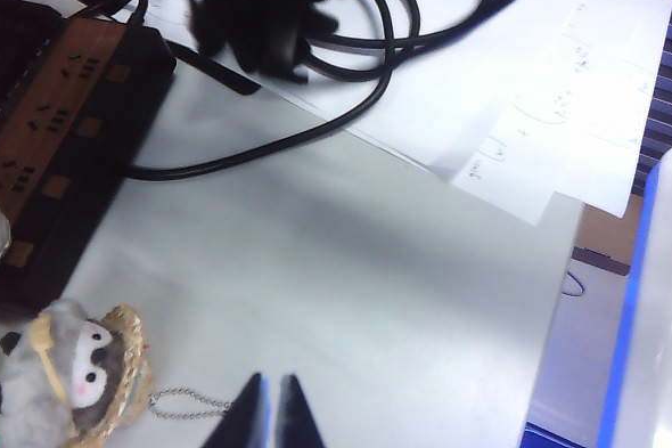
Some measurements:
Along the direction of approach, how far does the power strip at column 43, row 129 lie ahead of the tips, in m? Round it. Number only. 0.23
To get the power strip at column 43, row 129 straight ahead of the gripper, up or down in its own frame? down
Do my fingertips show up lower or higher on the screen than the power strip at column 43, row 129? lower
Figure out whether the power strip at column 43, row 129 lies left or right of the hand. left
